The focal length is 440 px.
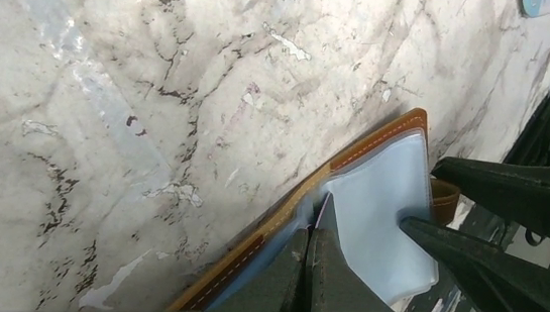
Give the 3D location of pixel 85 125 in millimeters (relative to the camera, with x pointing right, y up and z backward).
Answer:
(-42, 7, -104)

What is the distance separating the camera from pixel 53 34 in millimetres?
96

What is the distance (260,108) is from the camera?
0.14 metres

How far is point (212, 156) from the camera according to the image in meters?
0.13

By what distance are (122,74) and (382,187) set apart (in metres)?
0.12

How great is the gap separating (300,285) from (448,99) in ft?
0.57

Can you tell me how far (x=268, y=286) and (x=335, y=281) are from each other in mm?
14

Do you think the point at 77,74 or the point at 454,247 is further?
the point at 454,247

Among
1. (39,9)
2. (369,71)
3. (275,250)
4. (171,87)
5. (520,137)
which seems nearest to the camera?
(39,9)

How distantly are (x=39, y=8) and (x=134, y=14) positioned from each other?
1.9 cm

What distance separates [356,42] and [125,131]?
9.3cm

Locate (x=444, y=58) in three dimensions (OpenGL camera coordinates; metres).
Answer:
(0.087, 0.050, -0.217)

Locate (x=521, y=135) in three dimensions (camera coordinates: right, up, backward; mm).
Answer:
(215, 18, -359)

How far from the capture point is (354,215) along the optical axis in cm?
18.4

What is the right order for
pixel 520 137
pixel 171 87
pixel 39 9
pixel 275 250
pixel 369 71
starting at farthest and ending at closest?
1. pixel 520 137
2. pixel 369 71
3. pixel 275 250
4. pixel 171 87
5. pixel 39 9

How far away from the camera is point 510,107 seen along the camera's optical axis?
312mm

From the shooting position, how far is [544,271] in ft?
0.50

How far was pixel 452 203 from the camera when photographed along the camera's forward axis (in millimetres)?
206

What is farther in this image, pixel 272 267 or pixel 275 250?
pixel 275 250

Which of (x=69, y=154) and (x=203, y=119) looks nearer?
(x=69, y=154)

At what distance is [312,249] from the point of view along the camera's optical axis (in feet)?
0.40

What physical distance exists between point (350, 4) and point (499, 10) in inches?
5.80

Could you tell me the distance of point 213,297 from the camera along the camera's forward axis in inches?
5.46
